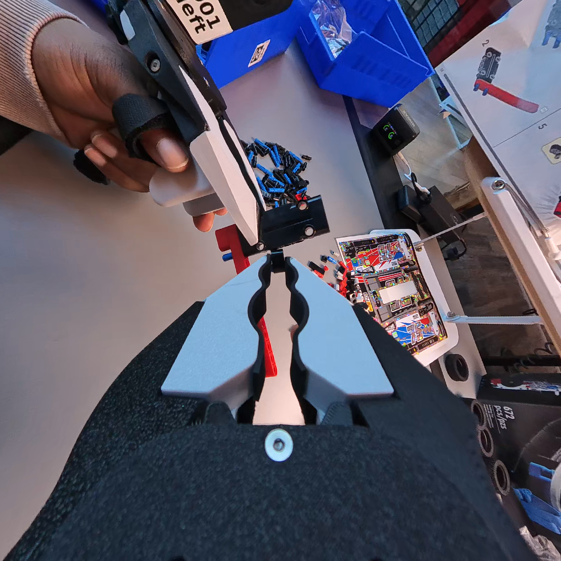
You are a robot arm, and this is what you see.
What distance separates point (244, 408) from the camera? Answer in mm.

Around 213 mm.

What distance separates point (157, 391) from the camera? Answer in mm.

Around 63 mm.

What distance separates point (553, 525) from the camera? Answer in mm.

Around 310 mm.

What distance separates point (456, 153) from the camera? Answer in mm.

Around 3110 mm.

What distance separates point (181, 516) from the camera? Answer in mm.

Around 40 mm.

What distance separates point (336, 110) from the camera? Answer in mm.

Around 460 mm.

